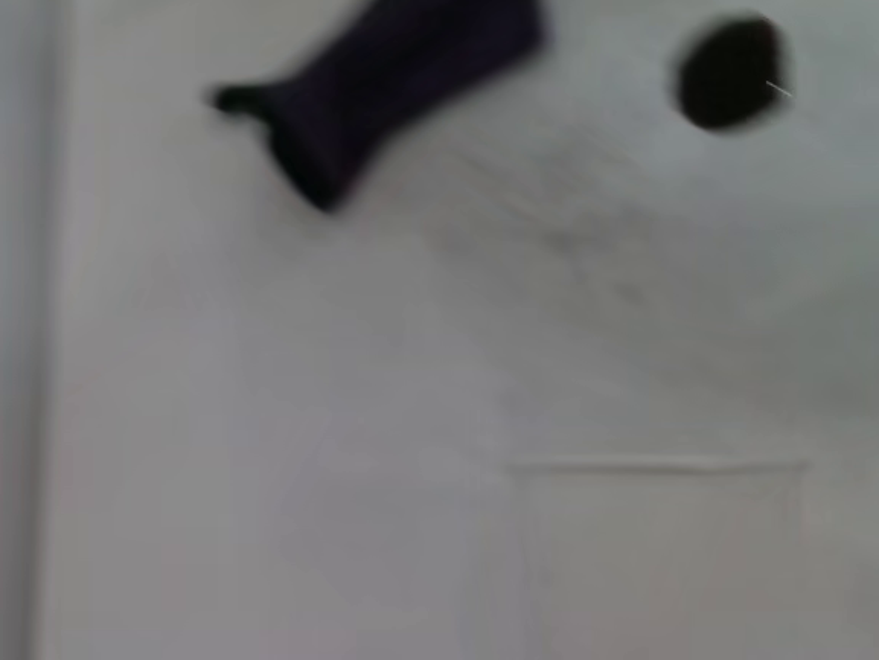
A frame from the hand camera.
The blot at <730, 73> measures 32mm across.
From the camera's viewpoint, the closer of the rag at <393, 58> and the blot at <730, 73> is the blot.
